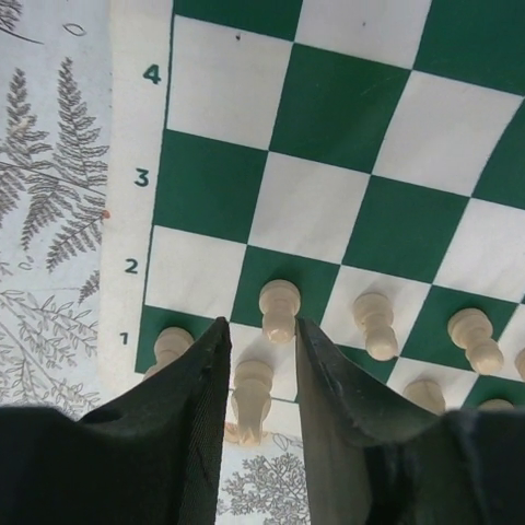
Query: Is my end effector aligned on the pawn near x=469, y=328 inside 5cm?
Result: no
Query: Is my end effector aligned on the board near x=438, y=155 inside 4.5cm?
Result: no
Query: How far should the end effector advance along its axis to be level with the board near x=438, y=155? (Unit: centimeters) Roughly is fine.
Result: 5cm or so.
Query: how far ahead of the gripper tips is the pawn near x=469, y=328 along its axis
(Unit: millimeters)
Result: Close to 18mm.
